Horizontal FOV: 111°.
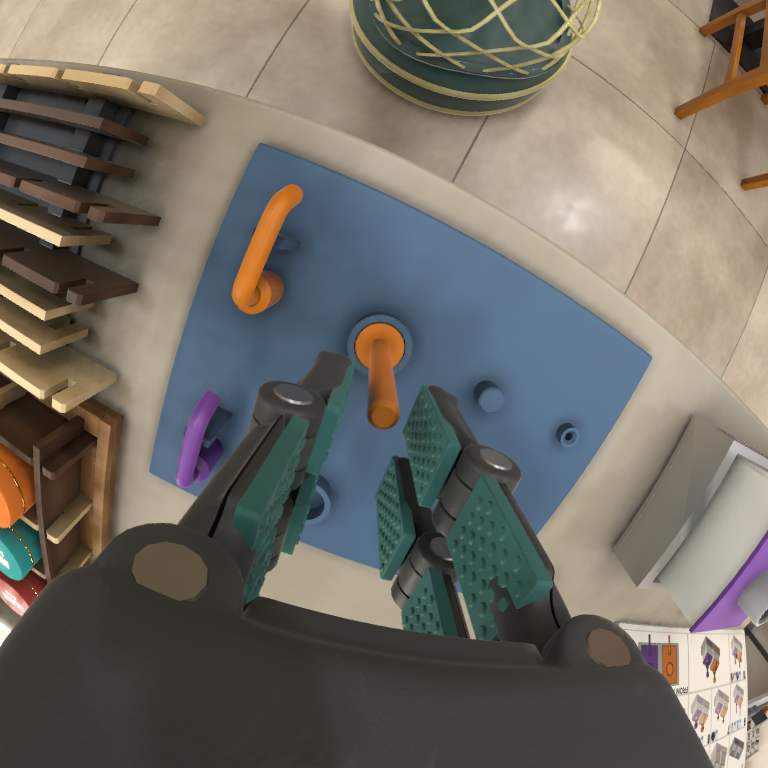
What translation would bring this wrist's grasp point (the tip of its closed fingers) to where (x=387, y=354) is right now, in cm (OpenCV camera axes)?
(0.8, -3.7, 4.9)

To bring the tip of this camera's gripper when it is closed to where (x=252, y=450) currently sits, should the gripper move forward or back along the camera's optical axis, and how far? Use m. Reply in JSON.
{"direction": "back", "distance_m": 0.061}

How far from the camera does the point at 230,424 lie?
233mm

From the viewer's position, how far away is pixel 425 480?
100 mm

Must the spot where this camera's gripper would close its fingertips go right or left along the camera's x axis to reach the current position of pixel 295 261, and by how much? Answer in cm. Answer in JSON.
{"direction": "left", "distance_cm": 4.2}

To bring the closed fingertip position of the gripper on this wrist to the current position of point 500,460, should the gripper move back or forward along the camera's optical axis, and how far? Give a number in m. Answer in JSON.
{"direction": "back", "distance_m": 0.035}

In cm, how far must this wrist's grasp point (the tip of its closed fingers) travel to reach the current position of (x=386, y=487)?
2.0

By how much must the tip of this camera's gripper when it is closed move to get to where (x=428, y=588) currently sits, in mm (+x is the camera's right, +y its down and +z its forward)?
(17, 27, -38)

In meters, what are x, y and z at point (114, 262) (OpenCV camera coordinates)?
(-0.173, -0.078, 0.205)

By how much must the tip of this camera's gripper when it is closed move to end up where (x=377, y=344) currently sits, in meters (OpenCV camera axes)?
(0.003, -0.043, 0.064)

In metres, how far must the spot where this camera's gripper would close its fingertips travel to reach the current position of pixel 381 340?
0.085

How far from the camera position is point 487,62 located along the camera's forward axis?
624 millimetres

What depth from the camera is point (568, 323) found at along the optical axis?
0.712ft

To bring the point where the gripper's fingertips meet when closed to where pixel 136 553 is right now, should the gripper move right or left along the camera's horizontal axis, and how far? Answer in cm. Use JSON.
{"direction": "left", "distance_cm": 1.9}

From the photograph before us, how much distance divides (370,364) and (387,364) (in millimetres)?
10

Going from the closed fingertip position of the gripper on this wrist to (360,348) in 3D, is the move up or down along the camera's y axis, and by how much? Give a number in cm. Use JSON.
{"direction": "up", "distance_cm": 4.2}

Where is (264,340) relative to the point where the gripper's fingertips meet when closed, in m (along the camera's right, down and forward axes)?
(-0.062, -0.048, 0.090)

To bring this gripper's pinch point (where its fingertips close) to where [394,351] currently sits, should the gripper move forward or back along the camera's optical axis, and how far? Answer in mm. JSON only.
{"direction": "forward", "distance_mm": 79}

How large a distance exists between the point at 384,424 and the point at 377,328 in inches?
3.62
